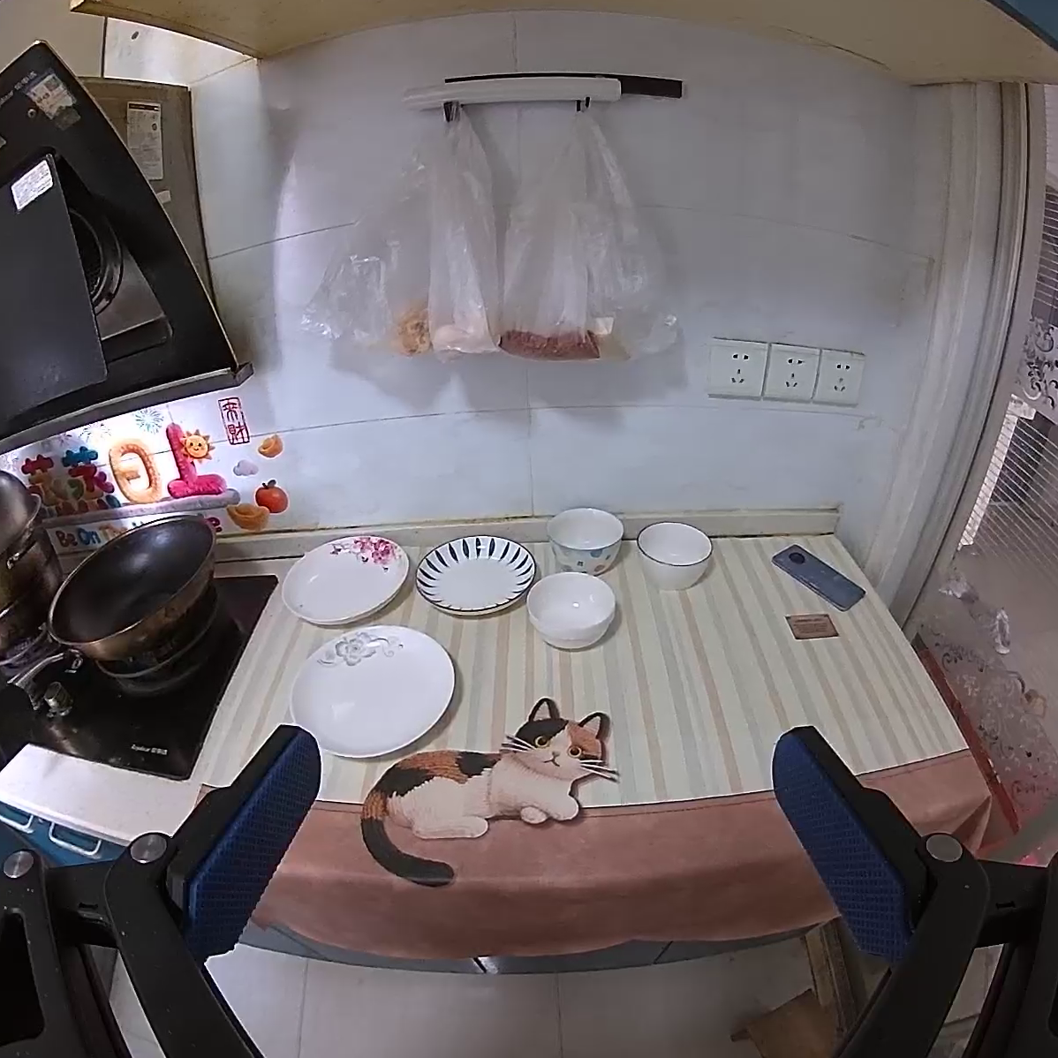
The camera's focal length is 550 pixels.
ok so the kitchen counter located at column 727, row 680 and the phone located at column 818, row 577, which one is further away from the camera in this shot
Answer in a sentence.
Looking at the kitchen counter located at column 727, row 680 and the phone located at column 818, row 577, the one further back is the phone.
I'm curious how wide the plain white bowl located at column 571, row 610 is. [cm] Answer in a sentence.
The real width of the plain white bowl located at column 571, row 610 is roughly 11.8 cm.
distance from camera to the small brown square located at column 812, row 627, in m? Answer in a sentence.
The depth of the small brown square located at column 812, row 627 is 0.706 m.
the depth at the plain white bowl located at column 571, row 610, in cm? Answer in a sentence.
Along the camera's viewing axis, the plain white bowl located at column 571, row 610 is 73.2 cm out.
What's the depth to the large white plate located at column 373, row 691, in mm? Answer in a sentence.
Along the camera's viewing axis, the large white plate located at column 373, row 691 is 640 mm out.
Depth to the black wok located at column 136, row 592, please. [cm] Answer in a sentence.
The camera is separated from the black wok located at column 136, row 592 by 67.3 cm.
